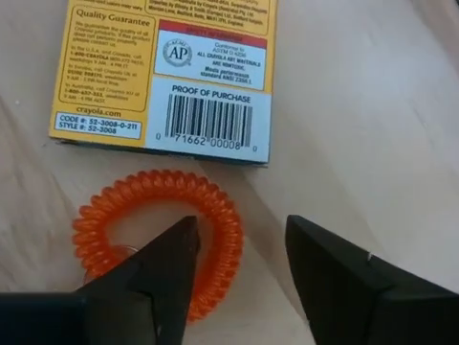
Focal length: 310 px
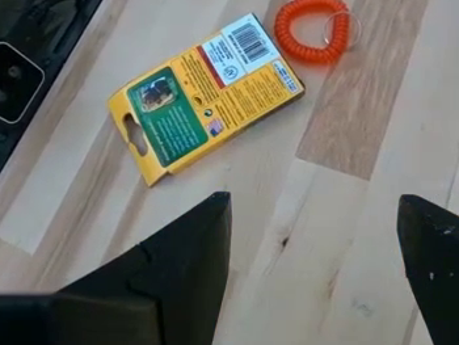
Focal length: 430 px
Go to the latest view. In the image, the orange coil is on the right.
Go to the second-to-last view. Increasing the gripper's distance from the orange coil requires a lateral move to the right.
